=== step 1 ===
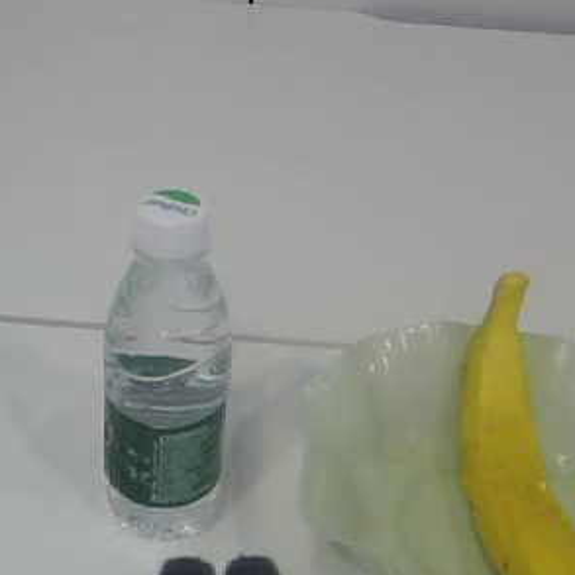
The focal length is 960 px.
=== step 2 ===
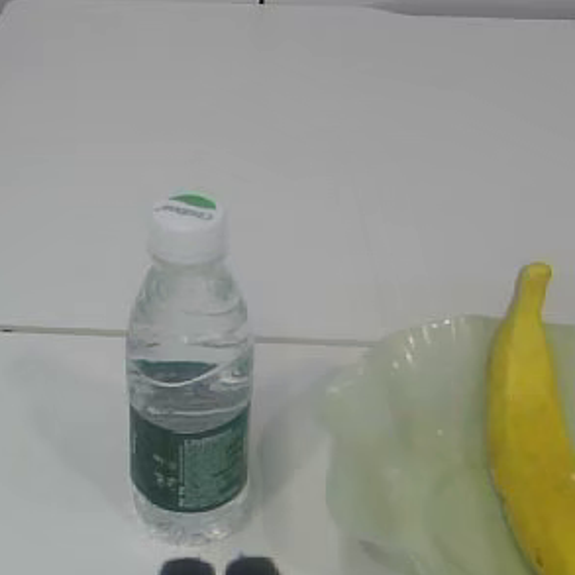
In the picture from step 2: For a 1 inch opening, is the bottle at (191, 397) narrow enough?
No.

